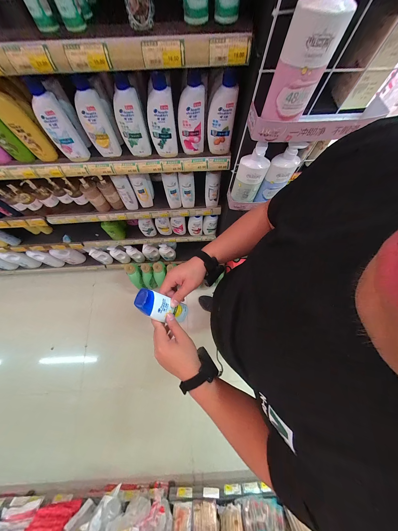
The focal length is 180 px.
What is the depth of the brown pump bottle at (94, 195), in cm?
80.0
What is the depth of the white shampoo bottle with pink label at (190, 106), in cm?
51.3
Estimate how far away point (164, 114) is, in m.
0.496
